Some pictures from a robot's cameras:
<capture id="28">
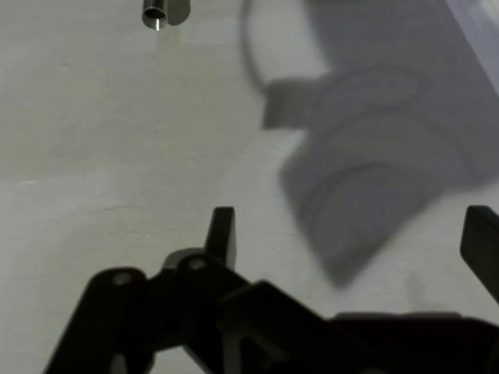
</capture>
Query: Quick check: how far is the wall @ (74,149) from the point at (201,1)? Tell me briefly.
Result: It comes to 174 millimetres.
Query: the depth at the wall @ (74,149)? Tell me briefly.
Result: It's roughly 331 millimetres from the lens.
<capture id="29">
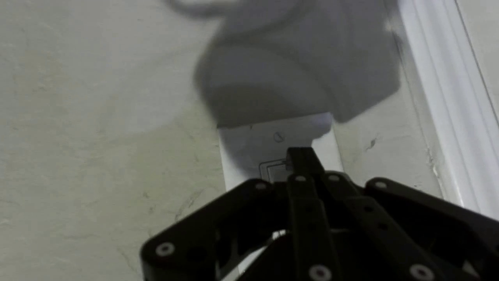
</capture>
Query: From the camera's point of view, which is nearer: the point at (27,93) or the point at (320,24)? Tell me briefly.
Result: Should be the point at (27,93).
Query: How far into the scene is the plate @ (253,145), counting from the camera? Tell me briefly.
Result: Close to 191 millimetres.
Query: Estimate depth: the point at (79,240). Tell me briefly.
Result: Depth: 170 millimetres.
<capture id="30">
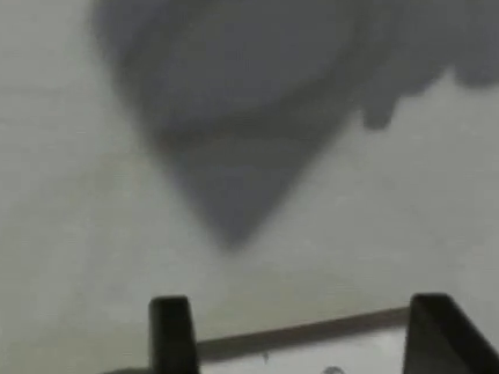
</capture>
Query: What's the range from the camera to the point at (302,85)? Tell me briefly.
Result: Maybe 283 millimetres.
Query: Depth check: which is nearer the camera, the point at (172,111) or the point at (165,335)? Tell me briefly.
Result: The point at (165,335) is the nearer one.
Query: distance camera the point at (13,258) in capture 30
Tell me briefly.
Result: 248 millimetres from the camera.
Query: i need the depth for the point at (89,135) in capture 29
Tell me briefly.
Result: 183 millimetres.
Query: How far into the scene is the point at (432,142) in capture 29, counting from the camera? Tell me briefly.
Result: Somewhere near 207 millimetres.
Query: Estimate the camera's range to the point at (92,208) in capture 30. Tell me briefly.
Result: Depth: 258 millimetres.
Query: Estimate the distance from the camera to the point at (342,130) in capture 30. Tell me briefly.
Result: It's 279 millimetres away.
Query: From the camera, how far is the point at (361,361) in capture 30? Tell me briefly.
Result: 248 millimetres, roughly.
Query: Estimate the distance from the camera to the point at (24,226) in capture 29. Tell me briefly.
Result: Roughly 168 millimetres from the viewpoint.
